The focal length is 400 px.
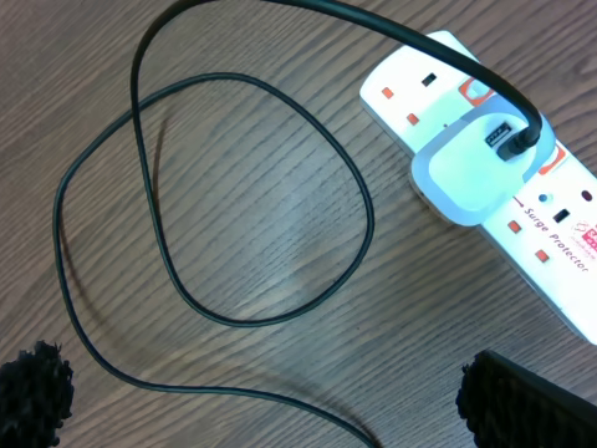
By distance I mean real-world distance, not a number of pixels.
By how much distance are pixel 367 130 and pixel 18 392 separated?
24.9cm

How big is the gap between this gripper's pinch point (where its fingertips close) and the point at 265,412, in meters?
0.222

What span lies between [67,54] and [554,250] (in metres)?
0.374

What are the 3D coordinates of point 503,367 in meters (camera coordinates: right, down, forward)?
(0.043, 0.030, 0.086)

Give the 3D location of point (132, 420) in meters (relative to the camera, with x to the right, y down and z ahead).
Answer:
(-0.130, 0.153, 0.307)

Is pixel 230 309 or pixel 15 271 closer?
pixel 230 309

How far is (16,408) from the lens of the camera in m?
0.071

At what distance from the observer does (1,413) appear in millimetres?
67

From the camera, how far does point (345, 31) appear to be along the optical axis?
0.281 metres

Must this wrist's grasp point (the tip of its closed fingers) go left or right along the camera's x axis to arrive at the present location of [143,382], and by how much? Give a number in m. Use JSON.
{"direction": "left", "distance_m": 0.103}

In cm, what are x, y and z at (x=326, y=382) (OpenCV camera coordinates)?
(1.9, 11.1, 28.4)

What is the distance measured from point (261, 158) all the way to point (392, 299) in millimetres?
134

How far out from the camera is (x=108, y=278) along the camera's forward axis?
309 millimetres

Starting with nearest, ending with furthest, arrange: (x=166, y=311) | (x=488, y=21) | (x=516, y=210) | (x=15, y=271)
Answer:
(x=516, y=210)
(x=488, y=21)
(x=166, y=311)
(x=15, y=271)

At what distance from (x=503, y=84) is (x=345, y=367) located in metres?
0.208

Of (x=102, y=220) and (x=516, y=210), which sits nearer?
(x=516, y=210)

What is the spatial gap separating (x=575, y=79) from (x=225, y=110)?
0.750ft

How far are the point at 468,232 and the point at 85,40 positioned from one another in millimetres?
323

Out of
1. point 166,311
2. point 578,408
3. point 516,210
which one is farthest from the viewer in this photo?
point 166,311

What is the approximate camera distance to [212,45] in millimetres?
295

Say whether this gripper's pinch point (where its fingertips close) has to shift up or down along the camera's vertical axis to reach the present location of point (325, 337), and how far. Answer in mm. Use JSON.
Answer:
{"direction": "down", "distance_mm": 45}

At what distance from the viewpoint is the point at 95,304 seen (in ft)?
1.021

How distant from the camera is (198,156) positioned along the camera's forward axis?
298 millimetres

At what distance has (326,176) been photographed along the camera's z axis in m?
0.283

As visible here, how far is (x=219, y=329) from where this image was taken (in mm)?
296

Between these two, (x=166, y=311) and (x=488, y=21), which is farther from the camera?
(x=166, y=311)

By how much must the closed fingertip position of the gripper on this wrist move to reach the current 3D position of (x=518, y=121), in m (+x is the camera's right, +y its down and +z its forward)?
(0.117, -0.086, 0.115)
